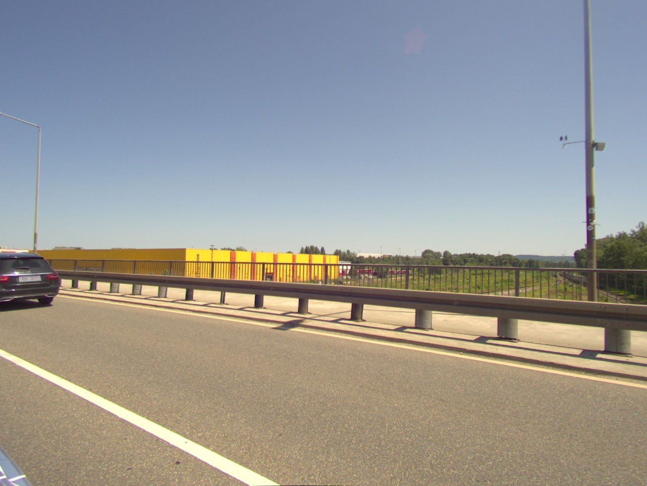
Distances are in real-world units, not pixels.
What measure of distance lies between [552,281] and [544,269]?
0.89ft

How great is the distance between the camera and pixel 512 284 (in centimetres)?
867

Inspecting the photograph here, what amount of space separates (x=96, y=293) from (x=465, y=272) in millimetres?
11158

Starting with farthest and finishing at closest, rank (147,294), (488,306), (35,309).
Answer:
(147,294), (35,309), (488,306)

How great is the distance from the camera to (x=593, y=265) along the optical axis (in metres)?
8.03

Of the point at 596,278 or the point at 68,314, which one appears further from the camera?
the point at 68,314

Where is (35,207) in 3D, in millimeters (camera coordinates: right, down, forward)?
(-16441, -1954, 22245)

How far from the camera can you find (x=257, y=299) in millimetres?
10925

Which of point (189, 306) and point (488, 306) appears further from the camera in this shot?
point (189, 306)

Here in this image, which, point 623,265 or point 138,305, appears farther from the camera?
point 138,305

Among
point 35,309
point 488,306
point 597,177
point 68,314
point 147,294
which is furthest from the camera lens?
point 147,294

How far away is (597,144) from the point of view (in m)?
8.10

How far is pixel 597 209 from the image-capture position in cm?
803

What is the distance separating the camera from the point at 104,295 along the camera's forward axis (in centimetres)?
1222

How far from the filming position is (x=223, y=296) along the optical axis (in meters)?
11.7

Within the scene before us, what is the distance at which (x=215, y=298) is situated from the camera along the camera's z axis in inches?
443

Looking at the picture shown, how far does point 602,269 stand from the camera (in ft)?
25.2

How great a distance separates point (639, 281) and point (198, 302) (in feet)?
30.5

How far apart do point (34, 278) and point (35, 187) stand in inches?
645

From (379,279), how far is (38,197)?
2169cm

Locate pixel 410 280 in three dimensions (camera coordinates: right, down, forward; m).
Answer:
(2.14, 0.90, 10.08)

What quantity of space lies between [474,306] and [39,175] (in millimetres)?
25200

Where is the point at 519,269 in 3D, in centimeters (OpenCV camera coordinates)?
(404, 55, 857)
